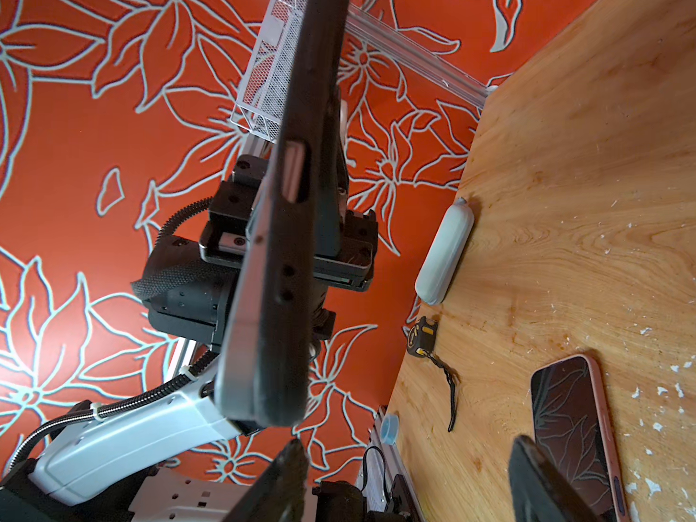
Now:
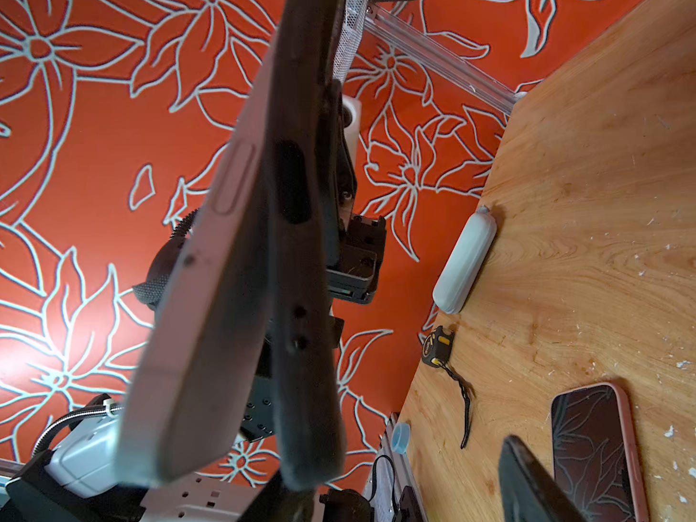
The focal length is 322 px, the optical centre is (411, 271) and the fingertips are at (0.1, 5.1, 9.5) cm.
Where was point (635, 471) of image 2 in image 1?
[606, 431]
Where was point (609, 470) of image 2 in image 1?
[589, 444]
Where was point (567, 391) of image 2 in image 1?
[544, 366]
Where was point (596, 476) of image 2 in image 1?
[579, 453]
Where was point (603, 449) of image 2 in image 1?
[582, 424]
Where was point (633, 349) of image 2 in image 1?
[602, 322]
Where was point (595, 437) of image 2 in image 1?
[574, 414]
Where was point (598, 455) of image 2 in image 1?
[577, 431]
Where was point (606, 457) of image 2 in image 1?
[586, 432]
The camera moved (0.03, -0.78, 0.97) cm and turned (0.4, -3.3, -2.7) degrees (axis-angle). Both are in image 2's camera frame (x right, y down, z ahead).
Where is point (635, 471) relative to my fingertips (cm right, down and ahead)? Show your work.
Match in image 1: (606, 431)
Lens distortion: small, but non-square pixels can throw off triangulation
Estimated depth ≈ 22.3 cm
Right of the camera ≈ 15.6 cm
Down from the camera ≈ 13.0 cm
Offset = (right, down, depth) − fingertips = (15.6, 13.0, 22.3) − (0.1, 5.1, 9.5) = (15.5, 7.9, 12.8) cm
Would closing now pinch that exact spot? no
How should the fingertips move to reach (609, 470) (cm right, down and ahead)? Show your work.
Match in image 1: (589, 444)
Lens distortion: small, but non-square pixels can throw off triangulation
Estimated depth ≈ 23.7 cm
Right of the camera ≈ 14.7 cm
Down from the camera ≈ 13.7 cm
Offset = (right, down, depth) − fingertips = (14.7, 13.7, 23.7) − (0.1, 5.1, 9.5) = (14.6, 8.6, 14.2) cm
Would closing now pinch that exact spot? no
